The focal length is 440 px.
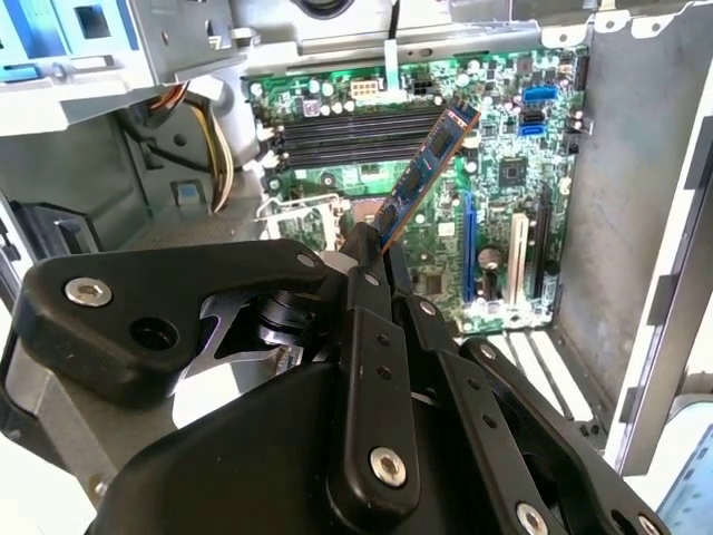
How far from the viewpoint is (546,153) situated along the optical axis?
34.1cm

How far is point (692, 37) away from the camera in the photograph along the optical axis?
21.6 cm

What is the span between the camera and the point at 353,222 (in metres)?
0.370

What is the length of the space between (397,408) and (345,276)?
54 mm

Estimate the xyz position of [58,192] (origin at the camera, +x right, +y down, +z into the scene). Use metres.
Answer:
(-0.169, -0.043, 0.249)

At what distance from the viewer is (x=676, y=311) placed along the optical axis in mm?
226

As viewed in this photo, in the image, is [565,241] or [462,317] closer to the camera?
[565,241]

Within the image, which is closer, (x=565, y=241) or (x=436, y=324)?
(x=436, y=324)

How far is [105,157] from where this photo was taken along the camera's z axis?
0.312 m

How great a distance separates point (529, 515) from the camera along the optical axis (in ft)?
0.210

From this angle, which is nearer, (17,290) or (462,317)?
(17,290)

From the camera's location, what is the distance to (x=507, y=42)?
0.311 m

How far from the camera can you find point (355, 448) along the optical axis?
0.212 feet

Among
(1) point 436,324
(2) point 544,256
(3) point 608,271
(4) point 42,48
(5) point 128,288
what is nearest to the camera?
(5) point 128,288

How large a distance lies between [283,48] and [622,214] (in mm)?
261

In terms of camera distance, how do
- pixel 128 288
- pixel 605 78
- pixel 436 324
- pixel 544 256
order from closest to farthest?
pixel 128 288 < pixel 436 324 < pixel 605 78 < pixel 544 256

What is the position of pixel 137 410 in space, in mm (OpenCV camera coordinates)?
(-34, 22, 68)

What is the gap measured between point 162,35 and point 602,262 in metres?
0.315

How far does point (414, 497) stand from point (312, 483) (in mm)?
15

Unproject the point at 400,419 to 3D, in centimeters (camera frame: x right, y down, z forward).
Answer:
(0.8, 2.6, 7.4)

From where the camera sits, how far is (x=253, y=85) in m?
0.321

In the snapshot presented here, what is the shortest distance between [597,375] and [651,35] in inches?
10.07

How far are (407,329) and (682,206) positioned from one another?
170 mm
